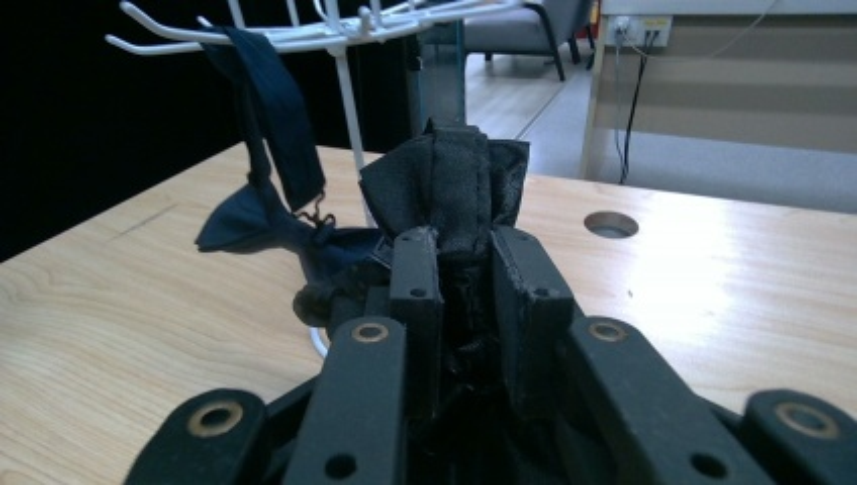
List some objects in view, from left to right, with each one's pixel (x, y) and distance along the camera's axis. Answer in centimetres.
navy blue bow tie: [271, 112], 18.6 cm
gray chair: [532, 27], 288.3 cm
white power outlet: [633, 31], 124.7 cm
black power cord: [649, 39], 124.4 cm

